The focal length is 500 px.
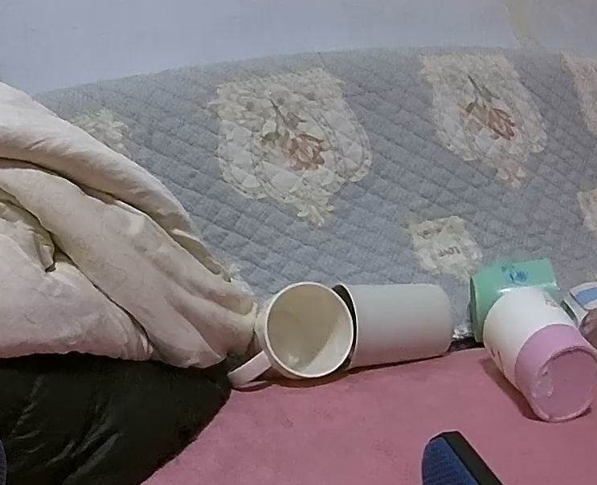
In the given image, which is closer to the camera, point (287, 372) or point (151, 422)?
point (151, 422)

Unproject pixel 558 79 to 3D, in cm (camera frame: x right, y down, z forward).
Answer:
(42.8, -26.6, 69.0)

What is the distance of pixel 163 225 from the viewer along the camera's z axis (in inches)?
15.41

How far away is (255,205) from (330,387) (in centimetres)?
26.0

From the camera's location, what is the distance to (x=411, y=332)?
1.455 feet

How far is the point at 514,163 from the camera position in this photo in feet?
2.135

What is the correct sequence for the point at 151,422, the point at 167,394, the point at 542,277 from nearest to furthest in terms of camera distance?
the point at 151,422, the point at 167,394, the point at 542,277

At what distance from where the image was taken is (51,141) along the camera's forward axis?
307 millimetres

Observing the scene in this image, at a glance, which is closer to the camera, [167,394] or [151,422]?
[151,422]

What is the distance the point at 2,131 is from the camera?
28.2 cm

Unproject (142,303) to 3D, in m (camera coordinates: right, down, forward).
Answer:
(-0.108, 0.042, 0.331)

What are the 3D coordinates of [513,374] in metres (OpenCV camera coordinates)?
(0.168, 0.095, 0.345)

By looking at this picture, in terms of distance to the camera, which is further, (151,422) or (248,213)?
(248,213)

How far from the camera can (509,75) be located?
67.1 cm

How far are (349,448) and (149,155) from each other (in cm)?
42.7

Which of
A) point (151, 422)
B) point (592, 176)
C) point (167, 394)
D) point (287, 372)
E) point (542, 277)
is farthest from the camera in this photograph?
point (592, 176)

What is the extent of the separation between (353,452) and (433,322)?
188 mm

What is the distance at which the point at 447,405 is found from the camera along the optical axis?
35.5cm

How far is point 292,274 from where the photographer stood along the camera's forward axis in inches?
22.84

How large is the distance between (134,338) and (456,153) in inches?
19.31

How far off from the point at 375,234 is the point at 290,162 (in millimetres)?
135

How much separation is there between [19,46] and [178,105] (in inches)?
11.37

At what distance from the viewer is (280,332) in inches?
16.40
